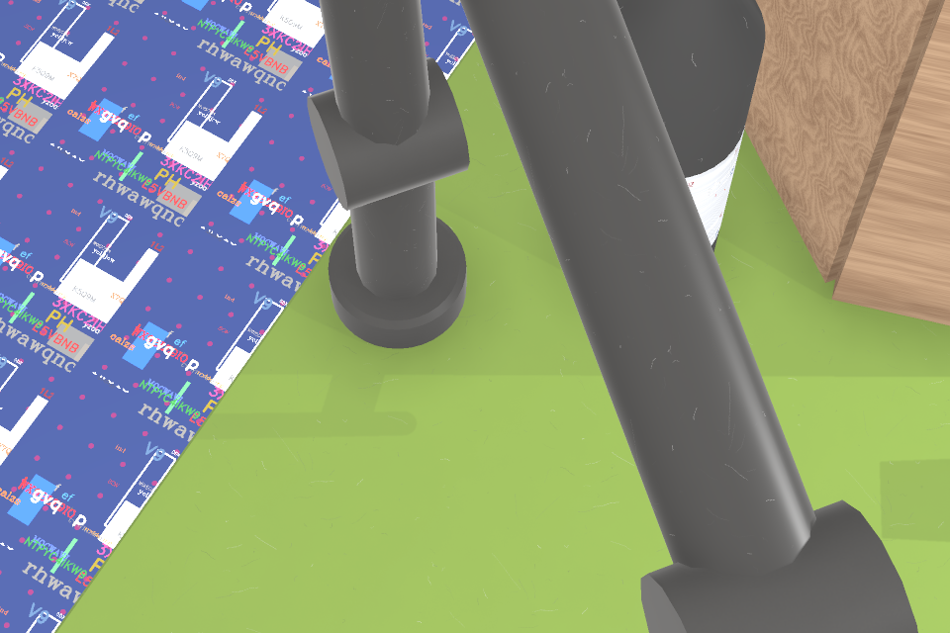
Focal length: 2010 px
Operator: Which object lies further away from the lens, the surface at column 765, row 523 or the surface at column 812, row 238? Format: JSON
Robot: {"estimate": "surface at column 812, row 238"}
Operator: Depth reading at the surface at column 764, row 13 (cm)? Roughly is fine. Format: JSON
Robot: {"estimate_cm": 116}
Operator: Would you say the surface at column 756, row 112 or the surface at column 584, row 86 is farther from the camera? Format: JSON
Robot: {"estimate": "surface at column 756, row 112"}
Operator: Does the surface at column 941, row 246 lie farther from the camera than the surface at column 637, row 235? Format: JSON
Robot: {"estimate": true}
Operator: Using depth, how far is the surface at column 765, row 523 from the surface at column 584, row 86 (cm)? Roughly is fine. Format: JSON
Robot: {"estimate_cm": 15}
